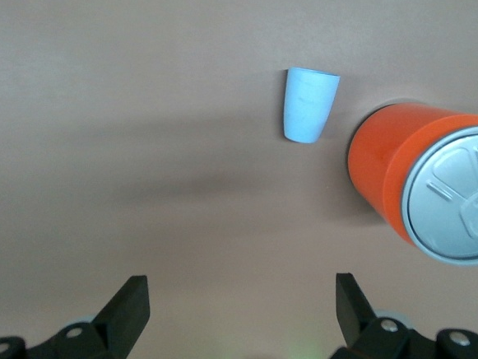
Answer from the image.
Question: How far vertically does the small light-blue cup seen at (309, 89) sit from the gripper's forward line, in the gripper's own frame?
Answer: 12.9 centimeters up

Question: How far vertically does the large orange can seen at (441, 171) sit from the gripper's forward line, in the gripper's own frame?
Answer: 2.9 centimeters up

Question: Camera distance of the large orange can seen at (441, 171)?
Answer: approximately 34.2 centimeters

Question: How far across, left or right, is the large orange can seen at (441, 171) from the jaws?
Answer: 20.5 centimeters to the right

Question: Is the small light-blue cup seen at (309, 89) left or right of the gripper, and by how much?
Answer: 7.9 centimeters to the right

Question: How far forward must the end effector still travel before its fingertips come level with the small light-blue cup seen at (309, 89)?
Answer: approximately 30.2 centimeters

